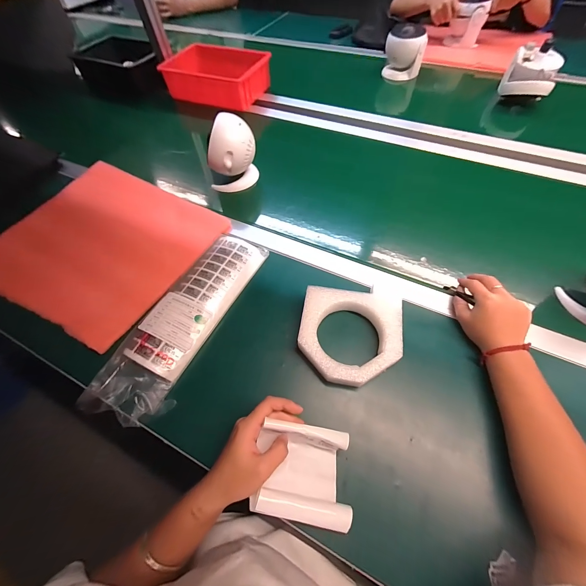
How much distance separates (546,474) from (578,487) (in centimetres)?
2.4

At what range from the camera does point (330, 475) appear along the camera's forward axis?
1.074 feet

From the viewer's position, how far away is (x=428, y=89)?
3.346 ft

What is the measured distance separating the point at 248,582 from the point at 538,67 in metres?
1.211

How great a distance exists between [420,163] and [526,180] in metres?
0.237

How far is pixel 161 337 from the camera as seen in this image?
39.8 cm

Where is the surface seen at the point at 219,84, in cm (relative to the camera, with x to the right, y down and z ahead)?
(-22.1, -62.2, 79.0)

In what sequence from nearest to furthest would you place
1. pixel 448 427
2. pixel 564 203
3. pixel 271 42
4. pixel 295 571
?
pixel 295 571 < pixel 448 427 < pixel 564 203 < pixel 271 42

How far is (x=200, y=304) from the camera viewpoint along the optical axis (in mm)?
432

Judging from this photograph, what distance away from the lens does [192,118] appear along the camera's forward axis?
952mm

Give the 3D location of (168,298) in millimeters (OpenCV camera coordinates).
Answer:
(-205, 8, 435)

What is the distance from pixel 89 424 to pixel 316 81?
1764mm

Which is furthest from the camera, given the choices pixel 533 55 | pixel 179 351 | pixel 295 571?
pixel 533 55

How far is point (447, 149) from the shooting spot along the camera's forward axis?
681 millimetres

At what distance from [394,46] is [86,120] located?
128.2 cm

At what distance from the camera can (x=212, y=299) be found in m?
0.438

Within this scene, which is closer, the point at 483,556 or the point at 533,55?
the point at 483,556

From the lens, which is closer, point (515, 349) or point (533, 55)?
point (515, 349)

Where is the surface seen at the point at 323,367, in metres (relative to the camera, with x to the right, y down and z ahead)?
(0.043, 0.102, 0.363)

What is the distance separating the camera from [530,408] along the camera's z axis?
317 mm

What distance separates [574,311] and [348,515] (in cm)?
46.4

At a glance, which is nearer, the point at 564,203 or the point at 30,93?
the point at 564,203

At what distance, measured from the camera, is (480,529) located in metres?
0.295
